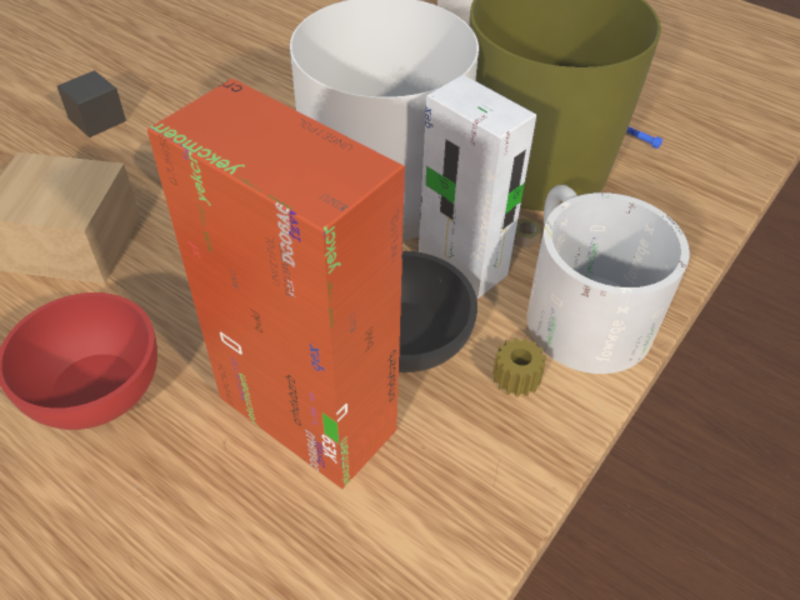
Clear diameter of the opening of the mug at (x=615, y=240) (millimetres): 77
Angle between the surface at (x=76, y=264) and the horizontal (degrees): 90
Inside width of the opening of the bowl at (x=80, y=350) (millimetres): 81
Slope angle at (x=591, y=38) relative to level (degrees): 87
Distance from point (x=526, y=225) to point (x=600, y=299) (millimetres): 144
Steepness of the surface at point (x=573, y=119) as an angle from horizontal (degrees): 87
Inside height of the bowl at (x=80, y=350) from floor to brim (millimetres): 38
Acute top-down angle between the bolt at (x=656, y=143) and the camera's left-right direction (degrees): 39
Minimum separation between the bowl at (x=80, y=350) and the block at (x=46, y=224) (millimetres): 51
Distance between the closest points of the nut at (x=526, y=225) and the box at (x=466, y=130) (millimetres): 28
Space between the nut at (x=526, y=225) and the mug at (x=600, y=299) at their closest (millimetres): 15
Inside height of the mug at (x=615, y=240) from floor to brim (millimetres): 71
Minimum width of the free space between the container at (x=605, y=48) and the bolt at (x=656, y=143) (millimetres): 27
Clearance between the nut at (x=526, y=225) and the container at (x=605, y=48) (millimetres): 21
